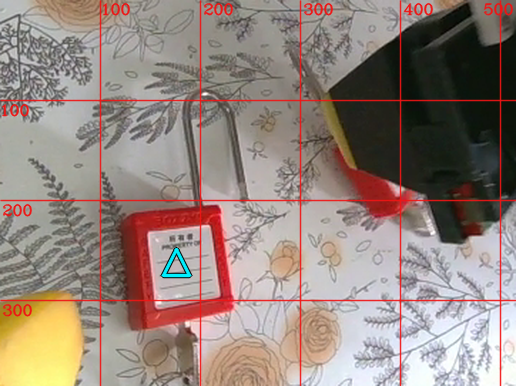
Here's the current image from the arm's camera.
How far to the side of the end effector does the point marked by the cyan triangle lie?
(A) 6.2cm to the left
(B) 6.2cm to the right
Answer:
A
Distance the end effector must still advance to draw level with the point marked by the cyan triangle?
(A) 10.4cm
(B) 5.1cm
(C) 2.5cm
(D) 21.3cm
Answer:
A
